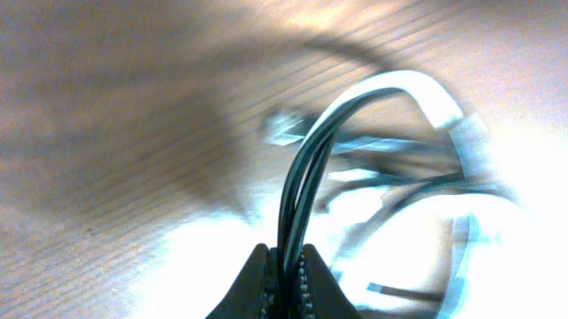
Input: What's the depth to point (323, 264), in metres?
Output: approx. 0.078 metres
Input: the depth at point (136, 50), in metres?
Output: approx. 0.124 metres
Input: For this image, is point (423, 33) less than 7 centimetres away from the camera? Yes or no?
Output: no
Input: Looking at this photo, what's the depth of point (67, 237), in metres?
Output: approx. 0.122 metres
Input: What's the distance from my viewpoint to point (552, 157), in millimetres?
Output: approx. 196 millimetres
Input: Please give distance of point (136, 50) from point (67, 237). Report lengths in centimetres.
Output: approx. 8.5 centimetres
